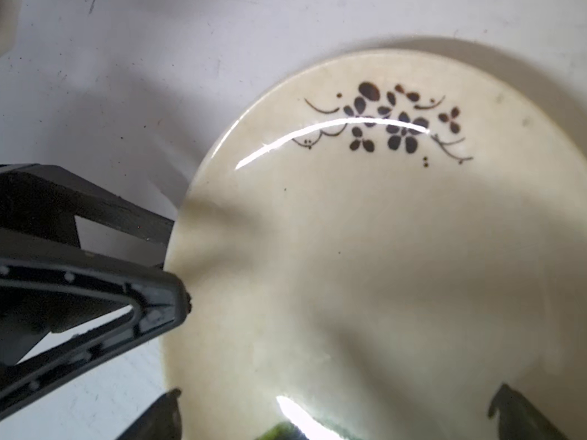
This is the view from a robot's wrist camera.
1. How far does the camera sit from the spot at (484, 367) (inches)? Tell me briefly.
About 4.0 in from the camera.
2. How far does the spot at (138, 215) lie from the point of view of this shot (inches)? Answer in a sentence.
The camera is 6.3 in from the spot at (138, 215).
3. The spot at (178, 127) — depth (inches)? Answer in a sentence.
The spot at (178, 127) sits about 7.3 in away.
4. I want the depth gap: how far behind the spot at (585, 215) is the spot at (297, 191) (inches)? Tell me briefly.
About 2.0 in further away.
5. How far is the spot at (97, 347) located from the spot at (484, 367) (inches)? Tell me briefly.
Somewhere around 4.7 in.
6. From the spot at (404, 11), how far is the spot at (297, 191) (inches)? Tell me briefly.
Somewhere around 2.8 in.
